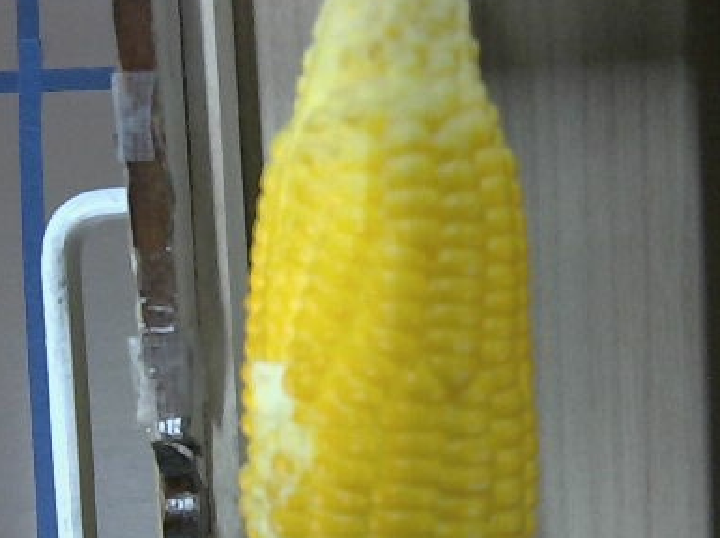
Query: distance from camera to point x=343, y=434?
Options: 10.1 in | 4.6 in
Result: 4.6 in
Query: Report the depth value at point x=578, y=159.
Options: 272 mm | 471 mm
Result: 272 mm
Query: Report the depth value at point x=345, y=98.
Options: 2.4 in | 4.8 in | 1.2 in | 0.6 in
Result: 4.8 in
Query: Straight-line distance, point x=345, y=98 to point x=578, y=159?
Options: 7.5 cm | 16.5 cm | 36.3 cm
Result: 16.5 cm
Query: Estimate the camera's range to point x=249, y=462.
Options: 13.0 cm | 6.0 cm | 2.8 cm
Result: 13.0 cm
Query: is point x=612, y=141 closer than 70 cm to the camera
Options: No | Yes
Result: Yes
